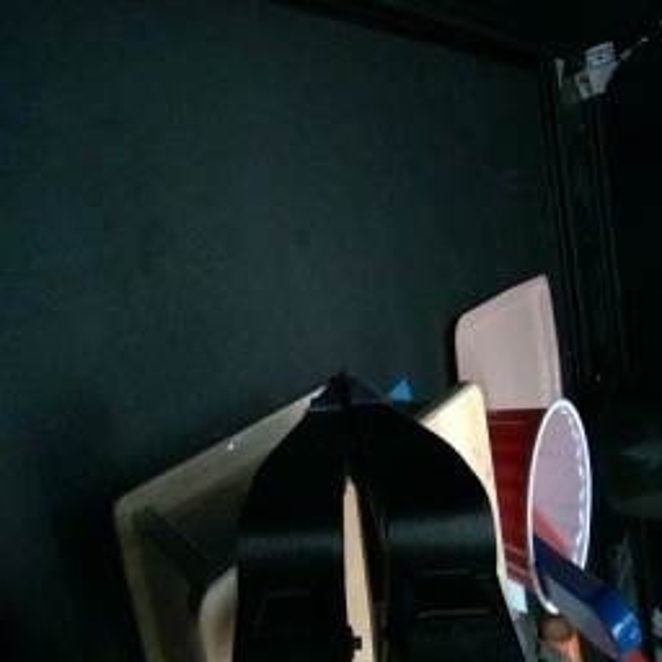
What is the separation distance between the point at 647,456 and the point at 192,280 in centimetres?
59.8

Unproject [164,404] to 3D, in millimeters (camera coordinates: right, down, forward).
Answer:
(-81, 27, 195)

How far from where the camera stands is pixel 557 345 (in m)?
0.494

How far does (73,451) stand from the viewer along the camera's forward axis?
6.72 inches

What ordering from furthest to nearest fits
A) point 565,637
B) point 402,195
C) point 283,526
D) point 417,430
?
1. point 565,637
2. point 402,195
3. point 417,430
4. point 283,526

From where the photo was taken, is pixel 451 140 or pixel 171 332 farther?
pixel 451 140

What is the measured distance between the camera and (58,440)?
0.167 m

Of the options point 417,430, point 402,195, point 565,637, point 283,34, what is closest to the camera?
point 417,430

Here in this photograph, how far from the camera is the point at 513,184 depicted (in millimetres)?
441

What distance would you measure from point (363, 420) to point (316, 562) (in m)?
0.042

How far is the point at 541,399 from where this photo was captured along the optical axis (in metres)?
0.458

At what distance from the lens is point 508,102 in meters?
0.445

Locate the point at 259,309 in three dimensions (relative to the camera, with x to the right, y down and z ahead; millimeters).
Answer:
(-41, -10, 232)

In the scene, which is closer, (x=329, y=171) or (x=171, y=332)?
(x=171, y=332)

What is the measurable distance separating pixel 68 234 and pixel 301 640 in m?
0.168

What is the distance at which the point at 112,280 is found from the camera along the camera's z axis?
18.3cm

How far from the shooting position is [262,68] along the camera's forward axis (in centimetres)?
24.0

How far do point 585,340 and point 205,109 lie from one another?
1.780 ft

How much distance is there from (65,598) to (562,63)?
2.212 feet

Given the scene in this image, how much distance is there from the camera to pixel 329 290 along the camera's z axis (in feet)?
0.872

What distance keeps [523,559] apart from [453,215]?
218 mm

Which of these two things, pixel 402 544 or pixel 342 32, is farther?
pixel 342 32

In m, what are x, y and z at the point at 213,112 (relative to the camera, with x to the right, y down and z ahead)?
(-0.064, -0.089, 0.219)
